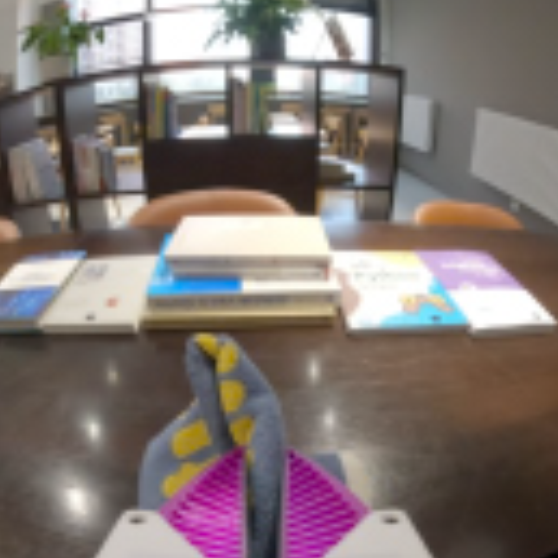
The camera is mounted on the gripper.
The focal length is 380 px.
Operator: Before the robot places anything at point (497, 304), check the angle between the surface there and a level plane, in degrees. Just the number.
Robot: 1
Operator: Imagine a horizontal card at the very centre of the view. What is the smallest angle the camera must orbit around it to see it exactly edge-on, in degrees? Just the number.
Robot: 29
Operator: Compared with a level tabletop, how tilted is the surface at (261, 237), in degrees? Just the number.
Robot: 2
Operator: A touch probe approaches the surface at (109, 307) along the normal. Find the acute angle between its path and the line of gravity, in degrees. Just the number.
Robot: 0
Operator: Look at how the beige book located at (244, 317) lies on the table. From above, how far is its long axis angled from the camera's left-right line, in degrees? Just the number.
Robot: 5
